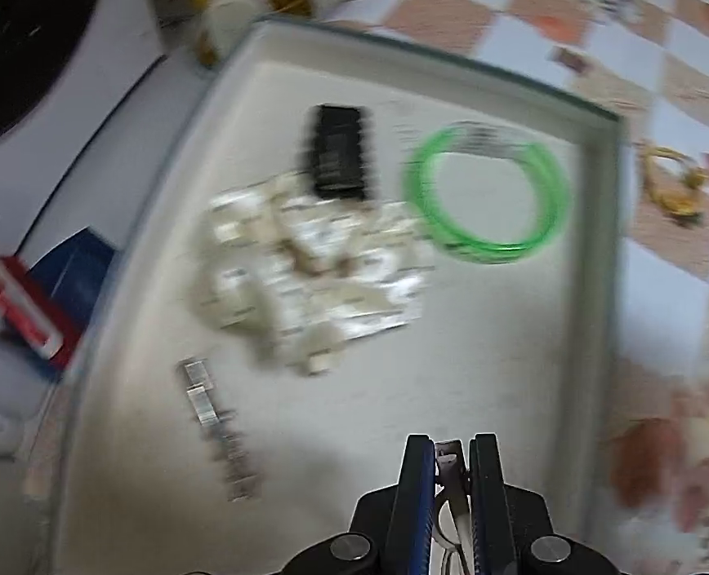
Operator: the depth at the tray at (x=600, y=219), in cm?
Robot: 23.2 centimeters
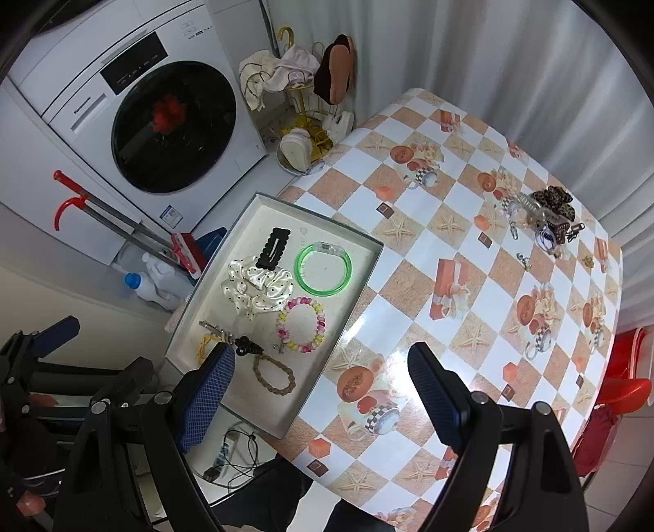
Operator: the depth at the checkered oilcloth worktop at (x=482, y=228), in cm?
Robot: 35.6 centimeters
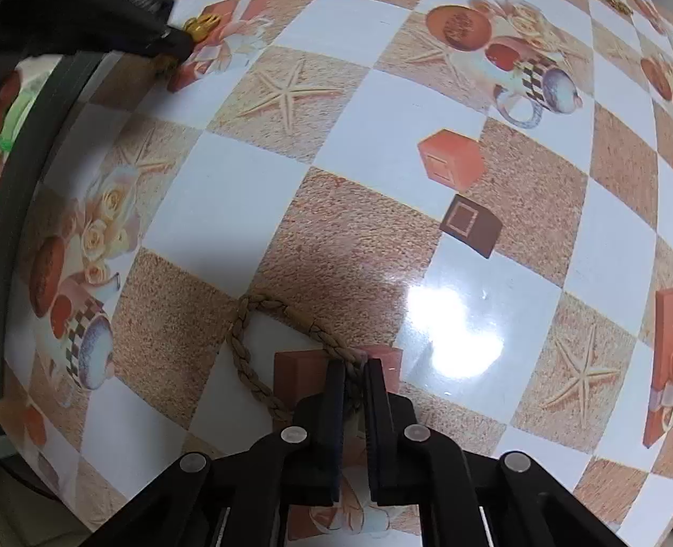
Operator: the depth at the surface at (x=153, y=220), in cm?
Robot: 14.4 centimeters
